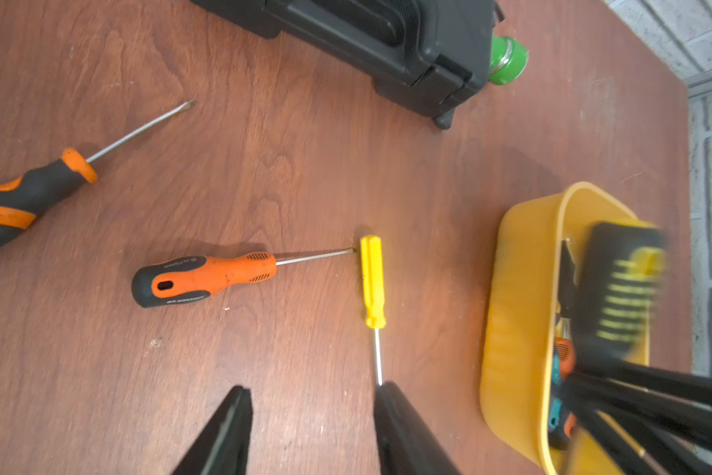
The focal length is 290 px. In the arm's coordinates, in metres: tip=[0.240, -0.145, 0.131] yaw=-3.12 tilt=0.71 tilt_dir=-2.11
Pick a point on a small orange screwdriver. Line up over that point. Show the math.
Small orange screwdriver: pixel (212, 274)
Going straight down, the gripper lands at: (243, 323)
Gap right in the image ≈ -0.024 m
Gap up in the image ≈ 0.034 m
Image right, in the arm's axes = (cos(yaw), sin(yaw)) = (cos(-3.12), sin(-3.12)) = (-1.000, -0.022)
Image up, in the arm's axes = (-sin(yaw), cos(yaw)) = (0.022, -1.000)
Move = gap right × image right + gap up × image up = -0.024 × (-1.000, -0.022) + 0.034 × (0.022, -1.000) = (0.025, -0.033) m
New position = tip + move = (0.240, -0.145) + (0.025, -0.033) = (0.265, -0.178) m
Length of the move = √(0.025² + (-0.033)²) = 0.041 m
Lined up to begin with (within 0.02 m)? 0.041 ≥ 0.02, so no
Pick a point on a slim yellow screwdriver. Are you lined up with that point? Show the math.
Slim yellow screwdriver: pixel (372, 278)
Going straight down, the gripper lands at: (243, 323)
Gap right in the image ≈ 0.099 m
Gap up in the image ≈ 0.027 m
Image right, in the arm's axes = (cos(yaw), sin(yaw)) = (cos(-3.12), sin(-3.12)) = (-1.000, -0.022)
Image up, in the arm's axes = (-sin(yaw), cos(yaw)) = (0.022, -1.000)
Move = gap right × image right + gap up × image up = 0.099 × (-1.000, -0.022) + 0.027 × (0.022, -1.000) = (-0.098, -0.029) m
New position = tip + move = (0.240, -0.145) + (-0.098, -0.029) = (0.142, -0.174) m
Length of the move = √((-0.098)² + (-0.029)²) = 0.102 m
Lined up (within 0.02 m)? 0.102 ≥ 0.02, so no
